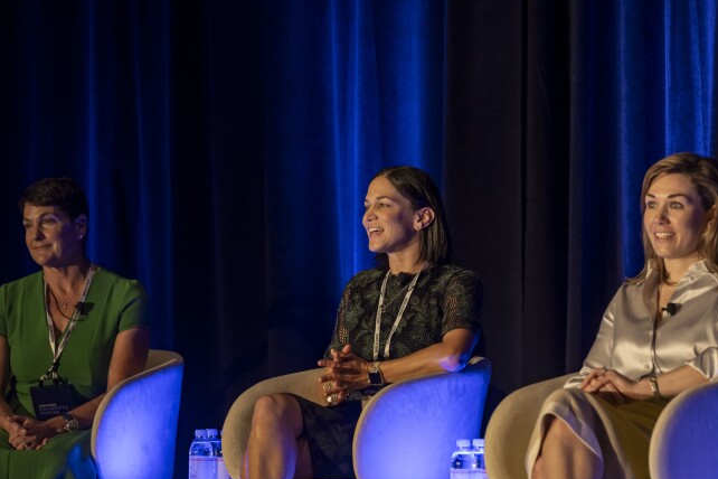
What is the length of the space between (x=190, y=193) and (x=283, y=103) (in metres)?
0.77

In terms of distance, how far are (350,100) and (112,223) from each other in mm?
1479

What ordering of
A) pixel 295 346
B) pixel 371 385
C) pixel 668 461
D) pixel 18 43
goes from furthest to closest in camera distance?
pixel 18 43, pixel 295 346, pixel 371 385, pixel 668 461

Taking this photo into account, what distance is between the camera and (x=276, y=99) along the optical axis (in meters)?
10.1

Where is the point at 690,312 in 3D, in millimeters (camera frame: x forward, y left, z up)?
(6897, -900, -199)

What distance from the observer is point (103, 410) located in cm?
841

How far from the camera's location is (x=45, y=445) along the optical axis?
8.48 m

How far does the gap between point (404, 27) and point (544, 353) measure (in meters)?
1.90

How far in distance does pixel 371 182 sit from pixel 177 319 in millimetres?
2393

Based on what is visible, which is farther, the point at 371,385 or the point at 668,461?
the point at 371,385

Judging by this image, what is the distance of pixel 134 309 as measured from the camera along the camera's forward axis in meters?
9.05

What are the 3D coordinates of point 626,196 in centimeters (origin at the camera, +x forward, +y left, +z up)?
(822, -87, 14)

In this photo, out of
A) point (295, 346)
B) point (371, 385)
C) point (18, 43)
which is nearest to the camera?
point (371, 385)

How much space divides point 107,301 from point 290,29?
1.61 meters

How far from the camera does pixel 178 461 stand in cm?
1050

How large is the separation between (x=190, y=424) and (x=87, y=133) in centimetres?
171

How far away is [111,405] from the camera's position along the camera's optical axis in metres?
8.45

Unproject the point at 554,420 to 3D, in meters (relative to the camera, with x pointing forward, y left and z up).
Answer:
(6.26, -0.48, -0.45)

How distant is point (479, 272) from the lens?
8828 millimetres

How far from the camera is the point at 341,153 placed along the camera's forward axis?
1010cm

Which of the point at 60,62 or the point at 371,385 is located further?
the point at 60,62

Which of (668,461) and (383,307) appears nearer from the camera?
(668,461)

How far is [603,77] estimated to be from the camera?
8.42 metres
